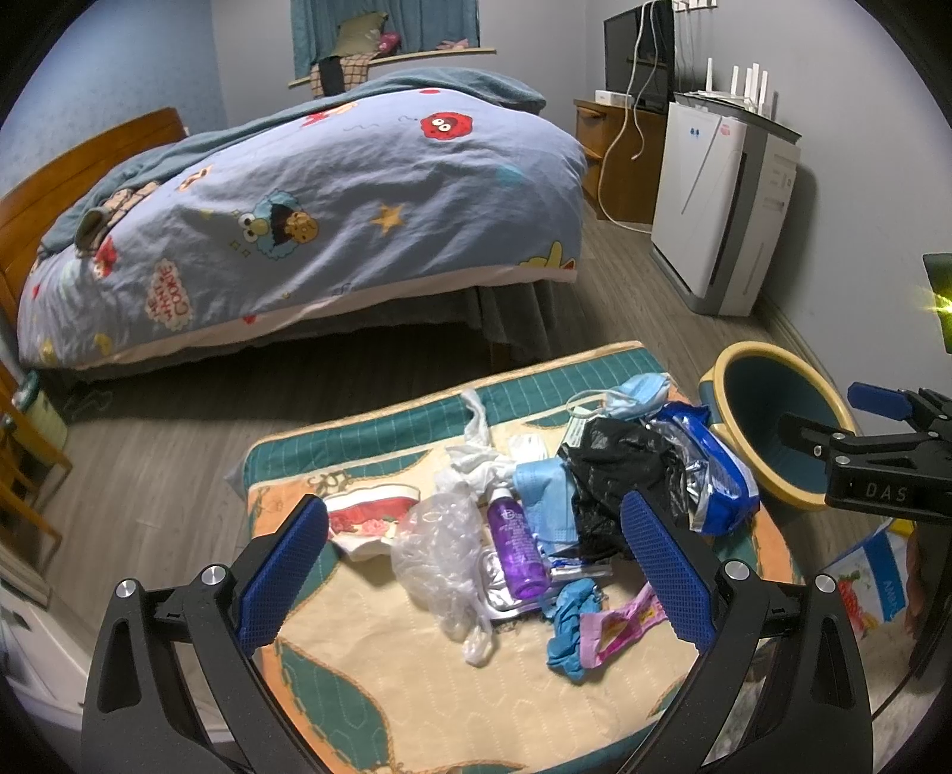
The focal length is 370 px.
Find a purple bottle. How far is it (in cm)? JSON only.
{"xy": [520, 560], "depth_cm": 25.8}
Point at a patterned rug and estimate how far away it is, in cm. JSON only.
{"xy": [362, 667], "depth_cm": 22.6}
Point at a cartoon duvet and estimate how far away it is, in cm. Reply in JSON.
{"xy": [421, 192], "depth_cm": 45.0}
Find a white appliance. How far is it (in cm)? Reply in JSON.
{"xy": [729, 168], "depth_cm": 57.9}
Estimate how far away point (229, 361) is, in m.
0.846
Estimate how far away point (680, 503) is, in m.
0.267
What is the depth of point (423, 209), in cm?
45.7
